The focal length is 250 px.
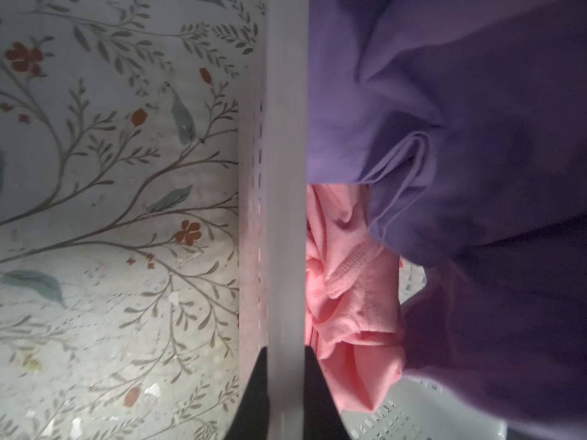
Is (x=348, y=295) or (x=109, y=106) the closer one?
(x=109, y=106)

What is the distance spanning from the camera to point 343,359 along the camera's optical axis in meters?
0.173

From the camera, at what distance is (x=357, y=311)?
0.561 feet

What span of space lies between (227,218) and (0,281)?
111mm

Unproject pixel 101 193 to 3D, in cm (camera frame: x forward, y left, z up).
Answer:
(12.8, 10.3, 1.3)

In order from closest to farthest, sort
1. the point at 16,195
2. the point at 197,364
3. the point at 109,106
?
the point at 16,195 → the point at 109,106 → the point at 197,364

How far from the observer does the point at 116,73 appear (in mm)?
130

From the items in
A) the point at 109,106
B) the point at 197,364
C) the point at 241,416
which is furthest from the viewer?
the point at 197,364

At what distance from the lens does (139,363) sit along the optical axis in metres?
0.142

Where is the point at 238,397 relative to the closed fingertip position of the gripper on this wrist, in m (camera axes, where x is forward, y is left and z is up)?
(0.088, 0.037, -0.073)

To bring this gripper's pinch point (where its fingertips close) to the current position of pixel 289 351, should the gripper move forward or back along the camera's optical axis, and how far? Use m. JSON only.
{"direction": "back", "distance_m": 0.020}

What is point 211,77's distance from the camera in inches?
6.39

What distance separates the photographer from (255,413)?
0.064 metres

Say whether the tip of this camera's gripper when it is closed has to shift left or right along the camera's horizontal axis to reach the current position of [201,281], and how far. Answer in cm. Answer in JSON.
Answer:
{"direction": "left", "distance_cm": 5.7}

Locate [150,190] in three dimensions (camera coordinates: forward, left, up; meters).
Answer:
(0.142, 0.084, 0.016)

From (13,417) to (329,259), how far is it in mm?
174

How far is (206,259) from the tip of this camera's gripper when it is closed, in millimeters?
93

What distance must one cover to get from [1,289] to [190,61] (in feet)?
0.483

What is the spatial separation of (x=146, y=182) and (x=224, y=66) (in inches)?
3.57

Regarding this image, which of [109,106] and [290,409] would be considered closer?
[290,409]

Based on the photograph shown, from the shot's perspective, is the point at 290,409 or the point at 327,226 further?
the point at 327,226

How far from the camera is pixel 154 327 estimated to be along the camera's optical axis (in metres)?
0.147

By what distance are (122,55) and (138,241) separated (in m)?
0.097

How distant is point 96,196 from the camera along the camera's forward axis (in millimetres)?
127

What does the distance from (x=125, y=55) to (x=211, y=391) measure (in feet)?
0.666

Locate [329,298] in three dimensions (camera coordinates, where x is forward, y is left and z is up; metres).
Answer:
(0.175, -0.025, -0.051)

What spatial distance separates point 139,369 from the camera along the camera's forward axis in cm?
14.3
